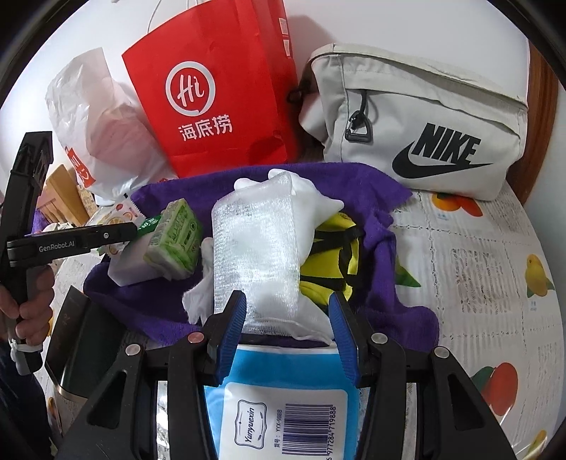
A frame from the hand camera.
So which is further, the blue wipes pack seen at <283, 400> or the yellow cloth seen at <329, 255>? The yellow cloth.
Tell me which of pixel <357, 399> and the grey pouch seen at <425, 117> sits nearer to the lens. Pixel <357, 399>.
For my depth test, please say which of pixel <290, 78> and pixel <374, 263> is the farther object. Pixel <290, 78>.
please estimate depth for pixel <117, 215> ~0.19 m.
Which one is farther, camera-wise: pixel <426, 110> or pixel <304, 55>? Pixel <304, 55>.
the depth at pixel <167, 297>? ~0.20 m.
